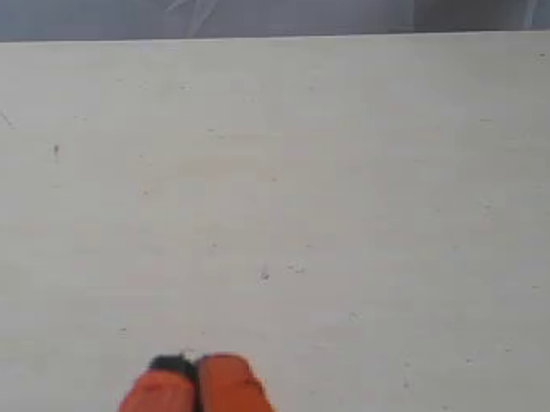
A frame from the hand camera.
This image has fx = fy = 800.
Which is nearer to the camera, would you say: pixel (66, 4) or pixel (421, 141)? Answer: pixel (421, 141)
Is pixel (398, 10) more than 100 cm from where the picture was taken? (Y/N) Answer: N
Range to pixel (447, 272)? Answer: 42.9 cm
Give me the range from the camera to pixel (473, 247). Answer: 44.7 cm
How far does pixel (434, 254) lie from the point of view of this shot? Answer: 44.0 cm
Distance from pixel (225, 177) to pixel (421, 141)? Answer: 13.6 cm
